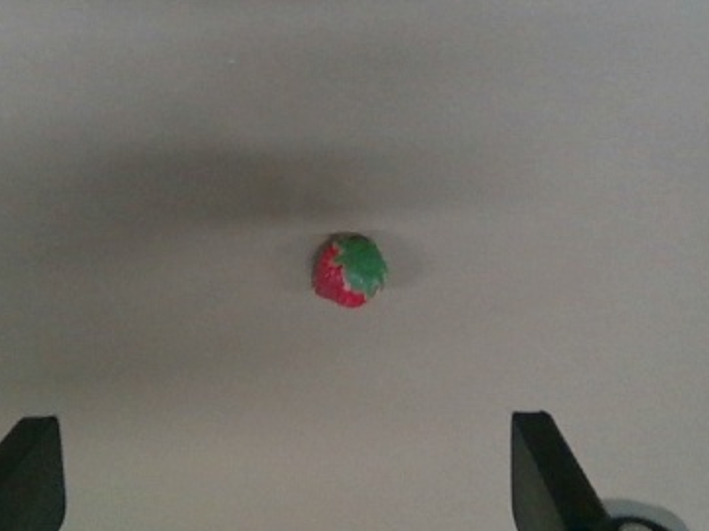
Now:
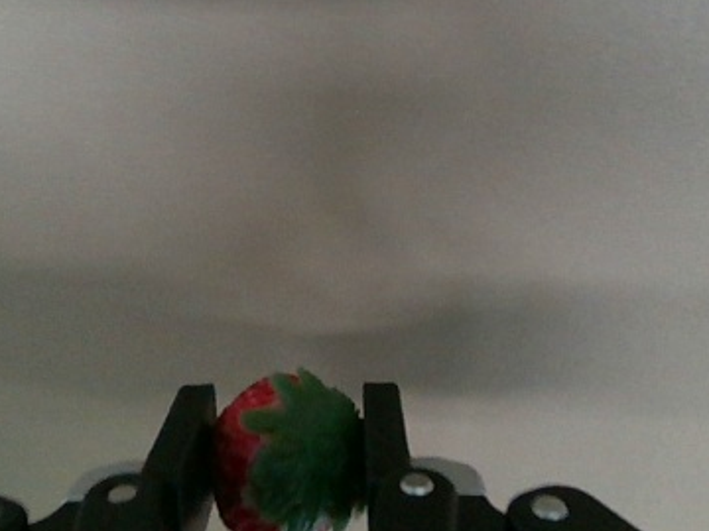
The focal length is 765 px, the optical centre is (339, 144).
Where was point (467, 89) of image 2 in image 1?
[379, 107]
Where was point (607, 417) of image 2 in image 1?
[459, 253]
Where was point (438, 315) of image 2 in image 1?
[378, 209]
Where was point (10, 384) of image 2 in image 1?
[179, 266]
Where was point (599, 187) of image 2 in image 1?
[438, 144]
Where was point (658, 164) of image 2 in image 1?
[460, 132]
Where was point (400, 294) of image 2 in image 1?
[360, 200]
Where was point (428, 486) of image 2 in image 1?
on the gripper
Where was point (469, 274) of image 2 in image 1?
[389, 188]
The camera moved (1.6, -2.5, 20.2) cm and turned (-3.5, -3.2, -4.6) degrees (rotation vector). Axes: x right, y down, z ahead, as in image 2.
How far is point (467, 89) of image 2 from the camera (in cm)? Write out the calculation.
Same point in image 1: (379, 107)
Lens distortion: small
With the camera's turn undone = (379, 107) rotated by (3.5, 3.2, 4.6) degrees = (427, 65)
Parallax in x = 427 − 467 = -40 px
Pixels from centre = 427 − 339 = 88 px
Depth = (focal length × move right − pixels from centre × move ahead) ÷ parallax = (765 × 1.6 − 88 × 20.2) ÷ (-40) = (1224 − 1777.6) ÷ (-40) = -553.6 ÷ (-40) = 13.8 cm
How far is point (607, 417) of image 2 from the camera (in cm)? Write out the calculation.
Same point in image 1: (459, 253)
Lens distortion: small
With the camera's turn undone = (459, 253) rotated by (3.5, 3.2, 4.6) degrees = (495, 218)
Parallax in y = 218 − 417 = -199 px
Pixels from centre = 218 − 144 = 74 px
Depth = (focal length × move down − pixels from centre × move ahead) ÷ parallax = (765 × (-2.5) − 74 × 20.2) ÷ (-199) = (-1912.5 − 1494.8) ÷ (-199) = -3407.3 ÷ (-199) = 17.1 cm
